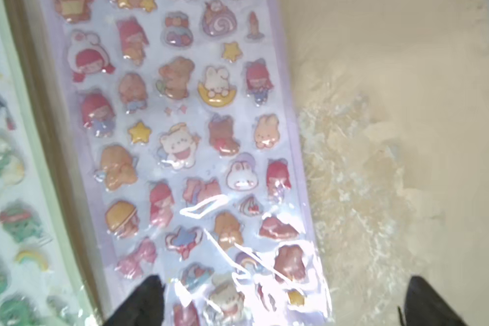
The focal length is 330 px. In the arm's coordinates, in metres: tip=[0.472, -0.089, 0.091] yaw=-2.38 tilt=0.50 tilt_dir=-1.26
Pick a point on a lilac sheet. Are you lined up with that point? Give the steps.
Lilac sheet: pixel (176, 109)
Where the gripper would land: (253, 222)
Offset right in the picture ~ -0.037 m
Offset up in the picture ~ 0.051 m
Picture right, in the arm's axes = (cos(yaw), sin(yaw)) = (cos(-2.38), sin(-2.38)) = (-0.724, -0.690)
Picture up, in the arm's axes = (-sin(yaw), cos(yaw)) = (0.690, -0.724)
Move = offset right * picture right + offset up * picture up = -0.037 * (-0.724, -0.690) + 0.051 * (0.690, -0.724) = (0.062, -0.011) m
Goal = tip + move = (0.472, -0.089) + (0.062, -0.011) = (0.534, -0.100) m
Length of the move = sqrt(0.062**2 + (-0.011)**2) = 0.063 m
Lined up (within 0.02 m)? 0.063 >= 0.02, so no
